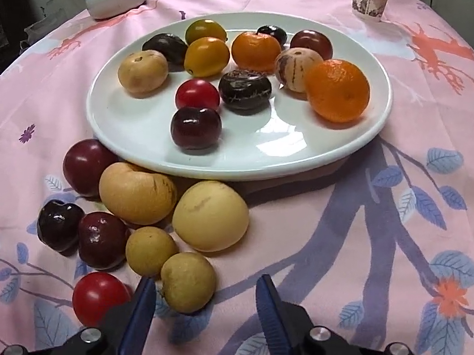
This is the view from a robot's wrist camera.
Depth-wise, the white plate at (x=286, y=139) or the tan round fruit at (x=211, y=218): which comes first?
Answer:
the tan round fruit
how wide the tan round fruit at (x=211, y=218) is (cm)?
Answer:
4 cm
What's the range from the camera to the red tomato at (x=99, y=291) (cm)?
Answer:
12 cm
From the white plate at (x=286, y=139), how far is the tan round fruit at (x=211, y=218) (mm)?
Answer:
90 mm
